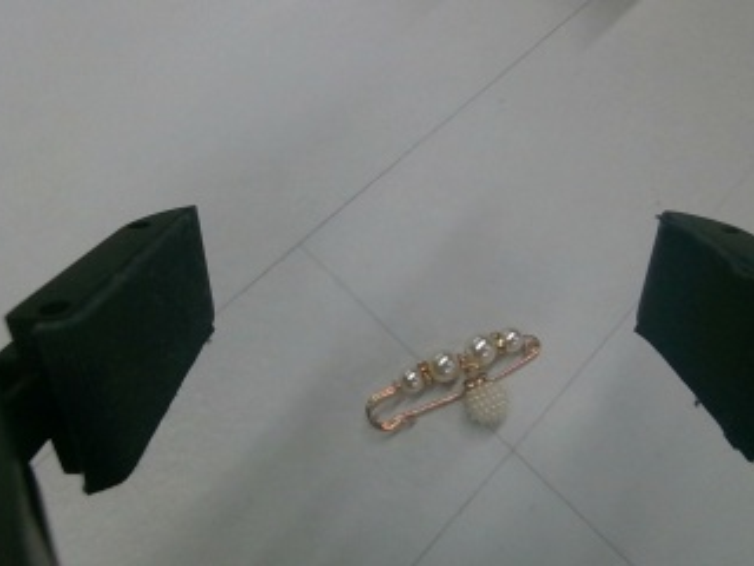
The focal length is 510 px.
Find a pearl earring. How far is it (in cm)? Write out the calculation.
Pixel: (514, 347)
Edges: (382, 428), (536, 357)
Span in the image = √((536 - 382)² + (428 - 357)²) = 170 px
True span ≈ 5.2 cm
Distance = focal length × true span / span in the image = 510 × 5.2 / 170 = 15.6 cm
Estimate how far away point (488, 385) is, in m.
0.15
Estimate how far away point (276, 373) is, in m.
0.15
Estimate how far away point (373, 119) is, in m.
0.19
